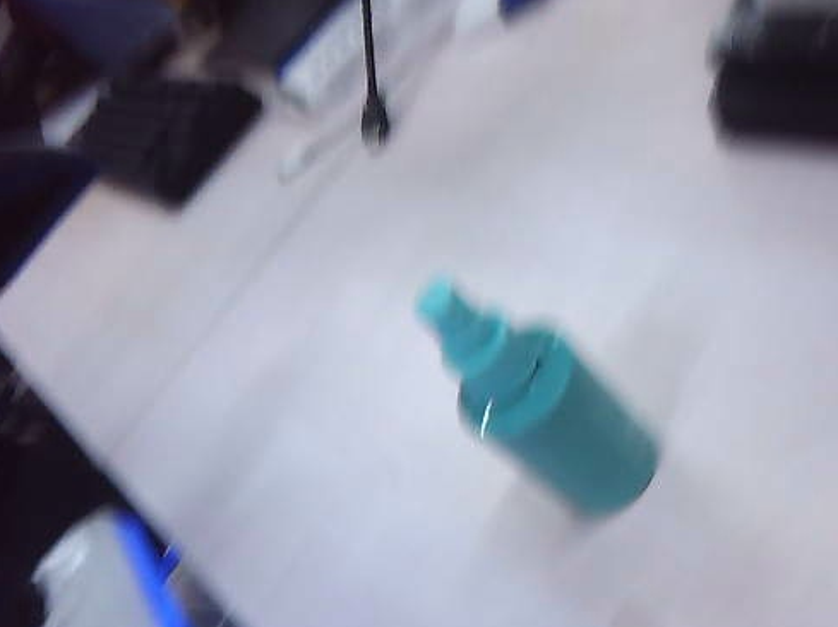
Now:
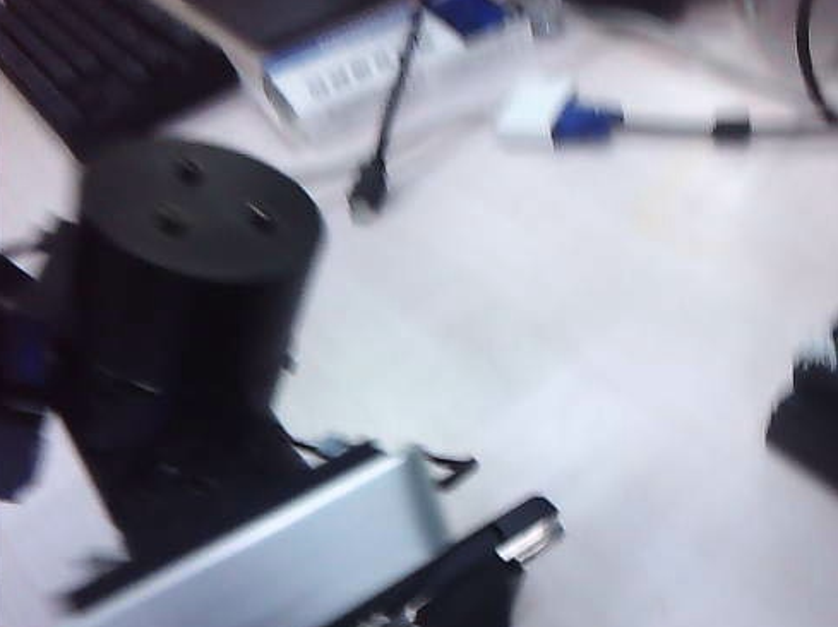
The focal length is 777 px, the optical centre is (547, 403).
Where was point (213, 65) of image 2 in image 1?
[237, 98]
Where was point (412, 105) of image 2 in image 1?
[388, 50]
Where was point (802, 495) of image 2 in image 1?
[756, 167]
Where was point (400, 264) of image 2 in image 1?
[412, 166]
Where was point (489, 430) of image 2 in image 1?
[506, 241]
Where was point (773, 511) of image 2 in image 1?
[735, 189]
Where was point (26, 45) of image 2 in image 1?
[104, 151]
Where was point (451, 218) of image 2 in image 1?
[441, 115]
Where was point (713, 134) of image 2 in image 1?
out of view
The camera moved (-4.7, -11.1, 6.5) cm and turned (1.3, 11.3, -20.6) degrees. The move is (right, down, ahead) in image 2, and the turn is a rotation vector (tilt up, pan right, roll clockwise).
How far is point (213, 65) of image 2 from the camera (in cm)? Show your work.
In image 1: (237, 98)
Lens distortion: small
Without the rotation = (237, 98) rotated by (-1.3, -11.3, 20.6) degrees = (191, -33)
Parallax in y = -33 - 65 = -98 px
Pixels from centre = -33 - 403 = -436 px
Depth = (focal length * move down - pixels from centre * move ahead) / parallax = (777 * (-11.1) - (-436) * 6.5) / (-98) = (-8624.7 - (-2834)) / (-98) = -5790.7 / (-98) = 59.1 cm
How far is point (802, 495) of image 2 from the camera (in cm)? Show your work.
In image 1: (756, 167)
Lens distortion: small
Without the rotation = (756, 167) rotated by (-1.3, -11.3, 20.6) degrees = (663, 253)
Parallax in y = 253 - 495 = -242 px
Pixels from centre = 253 - 403 = -150 px
Depth = (focal length * move down - pixels from centre * move ahead) / parallax = (777 * (-11.1) - (-150) * 6.5) / (-242) = (-8624.7 - (-975)) / (-242) = -7649.7 / (-242) = 31.6 cm
